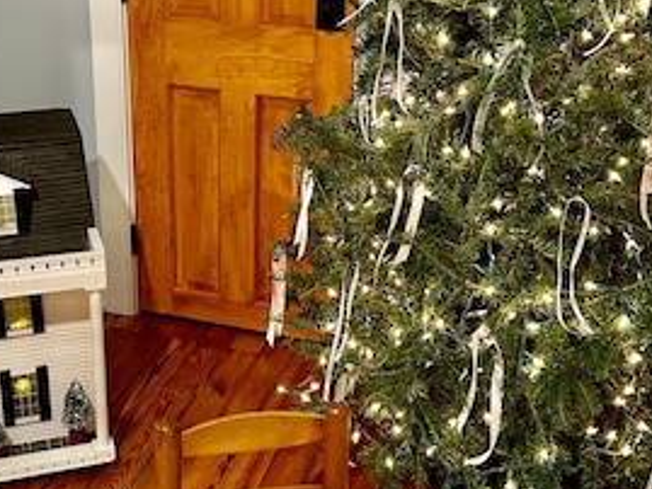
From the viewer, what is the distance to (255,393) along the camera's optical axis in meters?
3.39

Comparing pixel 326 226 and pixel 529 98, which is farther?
pixel 326 226

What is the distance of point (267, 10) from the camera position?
10.7 ft

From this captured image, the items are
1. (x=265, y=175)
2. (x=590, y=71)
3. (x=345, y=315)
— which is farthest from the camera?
(x=265, y=175)

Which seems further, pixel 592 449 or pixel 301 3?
pixel 301 3

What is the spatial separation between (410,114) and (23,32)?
1.70 meters

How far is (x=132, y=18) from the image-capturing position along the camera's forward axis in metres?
3.40

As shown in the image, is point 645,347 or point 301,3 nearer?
point 645,347

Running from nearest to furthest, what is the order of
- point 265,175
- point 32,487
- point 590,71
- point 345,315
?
point 590,71 → point 345,315 → point 32,487 → point 265,175

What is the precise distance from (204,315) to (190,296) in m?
0.08

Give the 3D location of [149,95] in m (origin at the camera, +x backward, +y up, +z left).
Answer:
(-3.48, 0.46, 0.55)

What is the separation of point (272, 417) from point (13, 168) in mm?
1136

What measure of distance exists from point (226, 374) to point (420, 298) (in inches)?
49.9

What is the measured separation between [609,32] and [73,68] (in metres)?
1.95

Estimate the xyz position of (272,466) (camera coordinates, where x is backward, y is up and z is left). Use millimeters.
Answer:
(-3071, -595, 145)

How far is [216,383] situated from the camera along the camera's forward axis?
11.3 feet

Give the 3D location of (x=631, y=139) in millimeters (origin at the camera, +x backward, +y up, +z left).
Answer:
(-2161, 199, -572)

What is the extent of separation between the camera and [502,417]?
238cm

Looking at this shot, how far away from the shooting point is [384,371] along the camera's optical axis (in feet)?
8.08

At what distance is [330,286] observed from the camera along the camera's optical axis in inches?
100.0

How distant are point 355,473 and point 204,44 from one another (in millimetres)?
1318

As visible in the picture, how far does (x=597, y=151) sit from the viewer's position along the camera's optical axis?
212cm

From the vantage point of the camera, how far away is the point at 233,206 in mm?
3547
